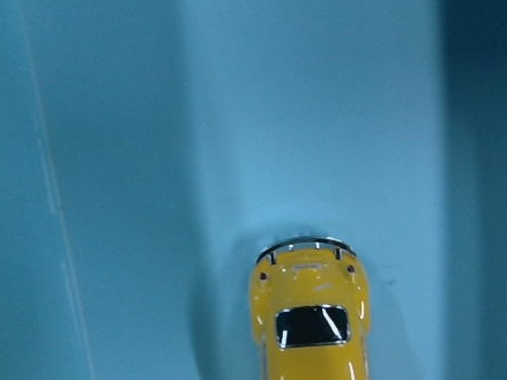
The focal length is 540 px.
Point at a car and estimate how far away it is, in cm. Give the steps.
Position in the image: (310, 292)
Edges: (262, 376), (367, 369)
Apparent size = √((367 - 262)² + (376 - 369)²) = 105 px
Physical size ≈ 3.8 cm
Distance from the camera = focal length · physical size / apparent size = 540 · 3.8 / 105 = 19.5 cm
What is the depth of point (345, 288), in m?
0.199
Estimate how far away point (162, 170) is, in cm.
20.5
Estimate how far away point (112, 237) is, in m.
0.211
